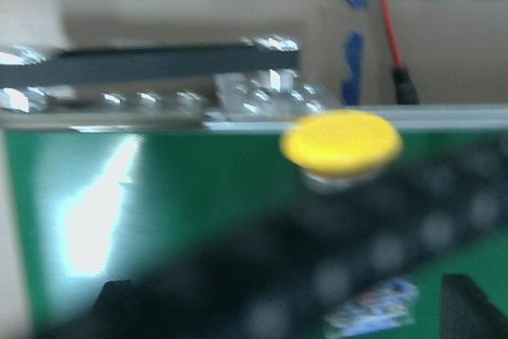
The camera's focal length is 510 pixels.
[INFO] width across the yellow cap: 0.026 m
[INFO] the yellow cap length estimate: 0.045 m
[INFO] distance camera to the yellow cap: 0.187 m
